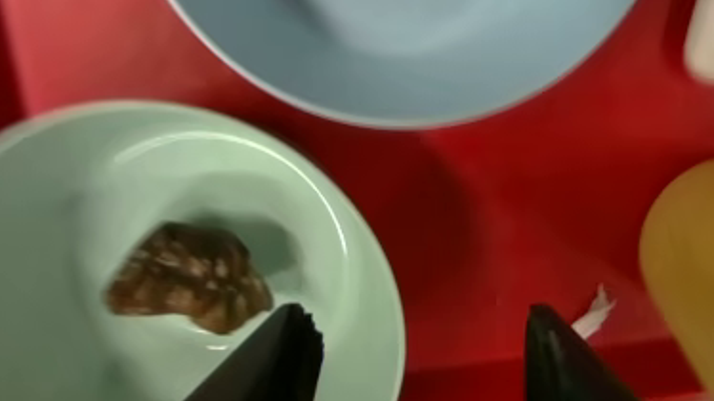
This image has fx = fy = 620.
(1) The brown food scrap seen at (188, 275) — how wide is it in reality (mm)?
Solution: Approx. 24 millimeters
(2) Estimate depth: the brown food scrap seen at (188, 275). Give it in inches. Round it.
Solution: Approx. 7 inches
